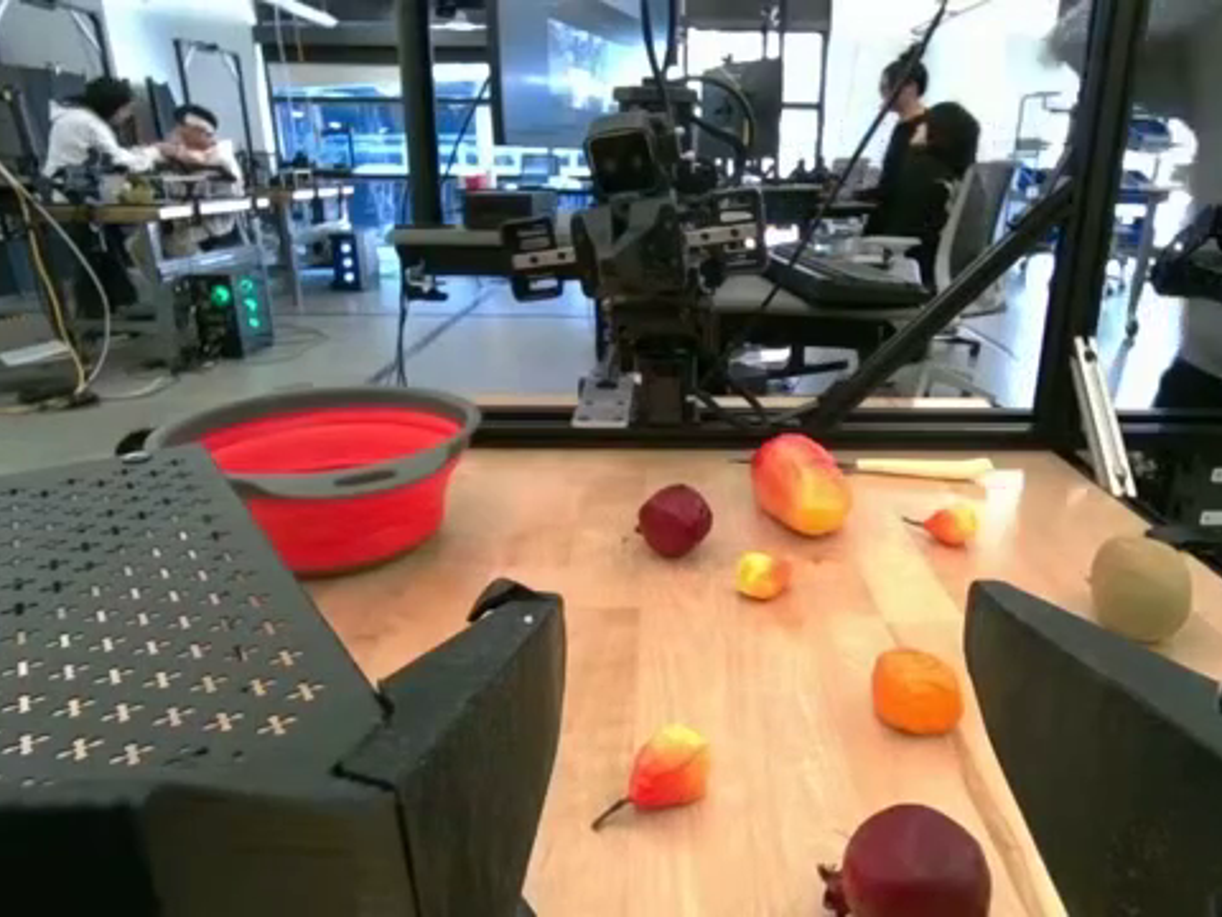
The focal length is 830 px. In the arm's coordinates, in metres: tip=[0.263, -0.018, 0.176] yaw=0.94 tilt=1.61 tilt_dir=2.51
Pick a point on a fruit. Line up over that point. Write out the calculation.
Fruit: pixel (1141, 569)
Where the gripper would land: below the image
Gap right in the image ~ 0.243 m
Gap up in the image ~ 0.317 m
Image right, in the arm's axes = (cos(yaw), sin(yaw)) = (cos(0.94), sin(0.94)) = (0.590, 0.808)
Image up, in the arm's axes = (-sin(yaw), cos(yaw)) = (-0.808, 0.590)
Move = gap right * image right + gap up * image up = 0.243 * (0.590, 0.808) + 0.317 * (-0.808, 0.590) = (-0.113, 0.383) m
Target = tip + move = (0.263, -0.018) + (-0.113, 0.383) = (0.150, 0.365) m
Distance to move = sqrt((-0.113)**2 + 0.383**2) = 0.399 m
Lined up already (within 0.02 m)? 0.399 >= 0.02, so no
